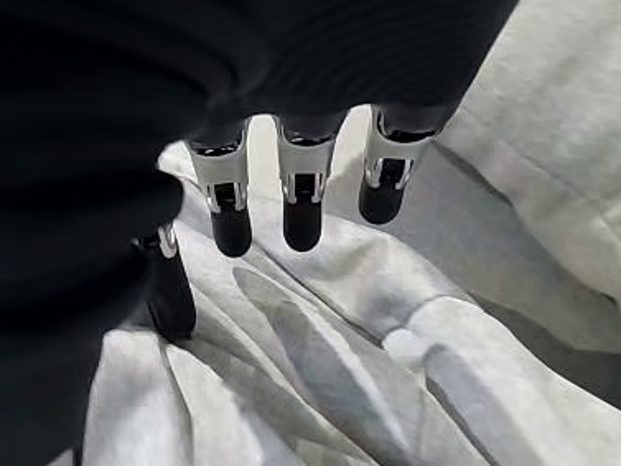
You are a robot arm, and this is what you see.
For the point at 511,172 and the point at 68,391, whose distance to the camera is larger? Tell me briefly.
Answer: My answer is the point at 511,172.
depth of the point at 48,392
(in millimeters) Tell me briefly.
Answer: 60 millimetres or so.
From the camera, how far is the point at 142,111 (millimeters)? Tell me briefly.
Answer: Roughly 60 millimetres from the viewpoint.
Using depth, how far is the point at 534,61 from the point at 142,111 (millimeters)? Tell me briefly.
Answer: I get 194 millimetres.
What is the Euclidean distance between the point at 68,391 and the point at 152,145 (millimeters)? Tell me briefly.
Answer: roughly 33 millimetres
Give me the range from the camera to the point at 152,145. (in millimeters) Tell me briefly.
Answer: Roughly 64 millimetres.
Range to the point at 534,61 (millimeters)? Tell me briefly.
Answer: 216 millimetres from the camera.
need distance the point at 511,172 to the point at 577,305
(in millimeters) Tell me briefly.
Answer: It comes to 84 millimetres.
